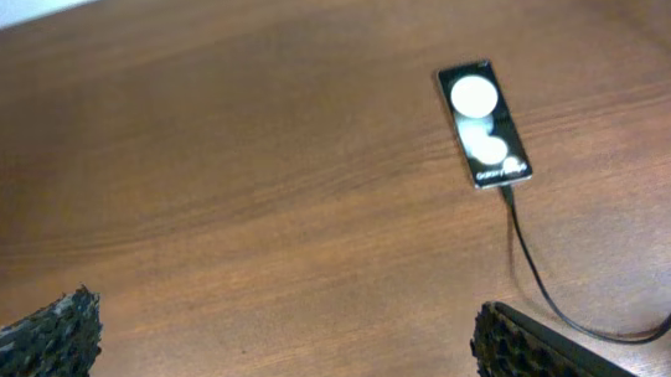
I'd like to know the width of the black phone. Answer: ~7.3cm.
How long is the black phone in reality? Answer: ~16.8cm.
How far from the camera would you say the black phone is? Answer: ~49.6cm.
